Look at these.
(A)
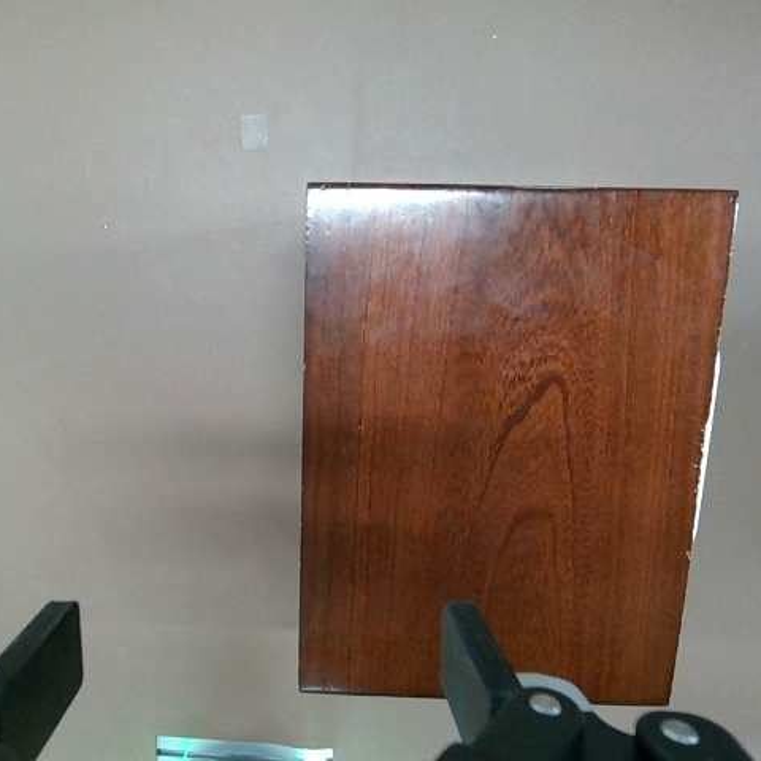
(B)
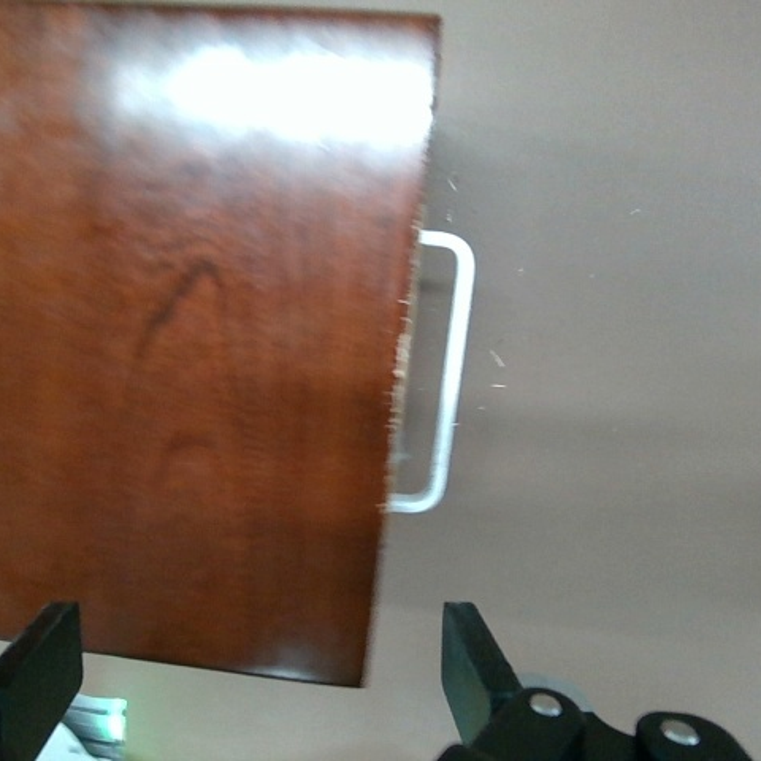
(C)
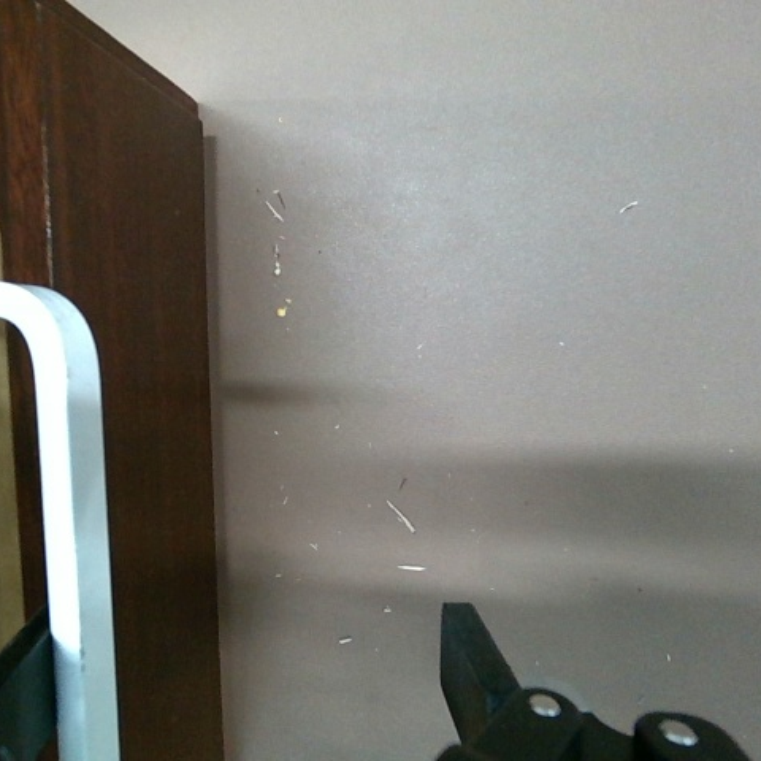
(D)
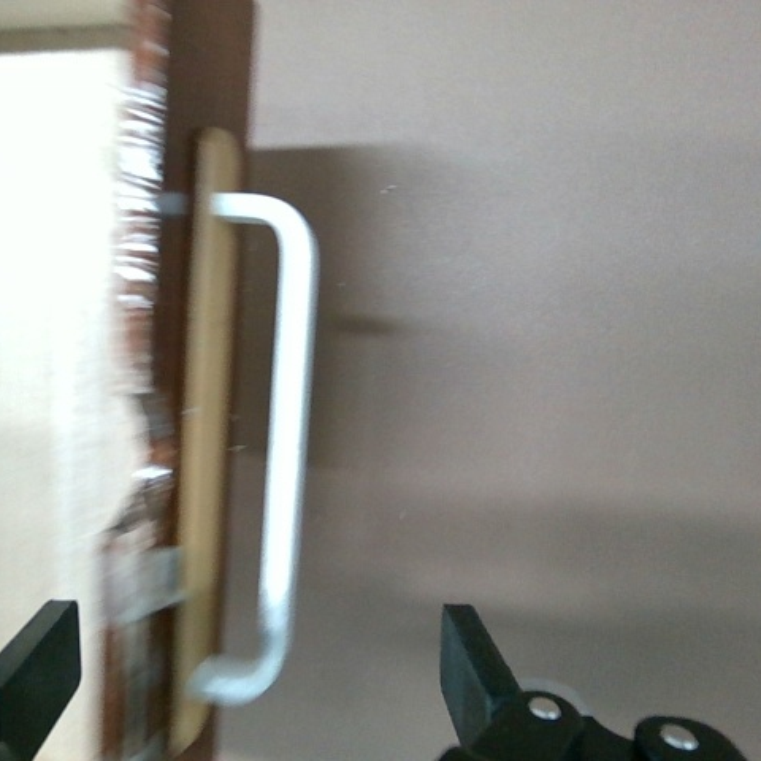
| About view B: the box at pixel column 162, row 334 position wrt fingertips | left: 2.3 inches, then up: 3.0 inches, then forward: 5.9 inches |
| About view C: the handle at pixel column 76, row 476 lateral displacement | left: 1.5 inches |
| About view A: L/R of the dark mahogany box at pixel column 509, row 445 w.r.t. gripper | right |
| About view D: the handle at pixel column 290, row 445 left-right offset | right: 0.3 inches |
